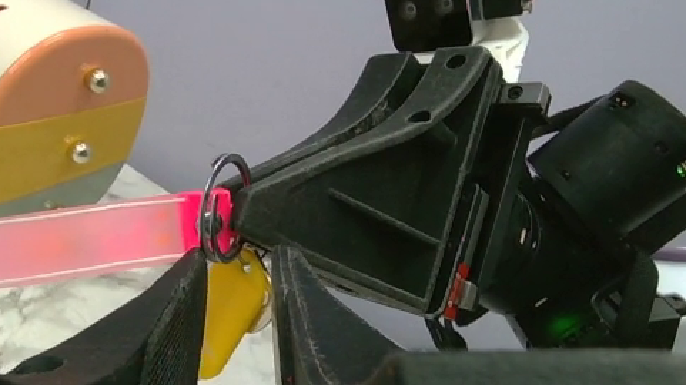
1. Determine whether the pink elongated key tag must be displaced right or left in the image frame to align with the gripper.
Right.
2. Is the axis the gripper points along within 3 cm of the yellow key? Answer yes or no.
Yes.
